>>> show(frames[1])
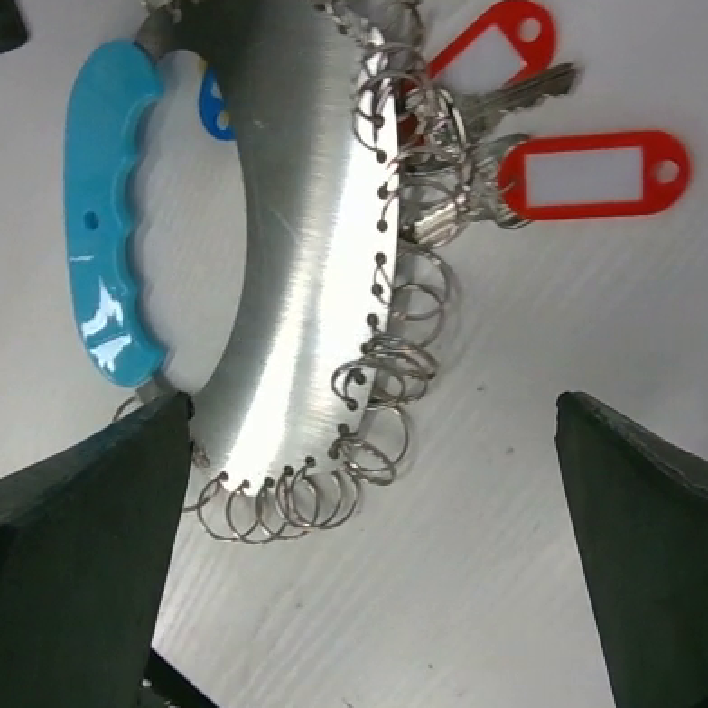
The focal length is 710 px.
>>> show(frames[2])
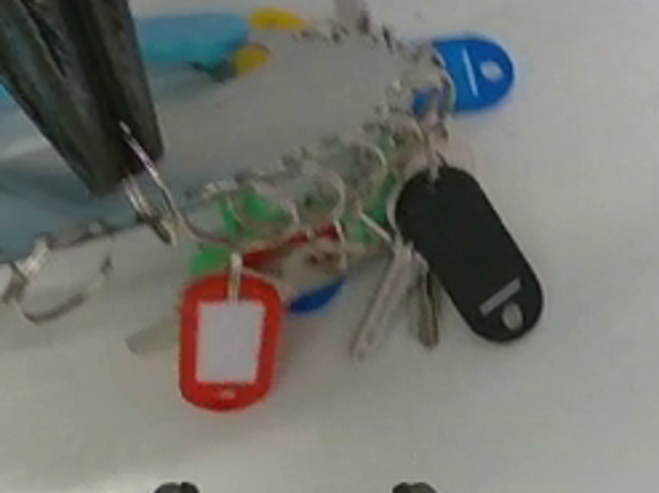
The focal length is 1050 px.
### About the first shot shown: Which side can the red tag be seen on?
right

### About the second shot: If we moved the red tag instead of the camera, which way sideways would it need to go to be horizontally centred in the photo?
right

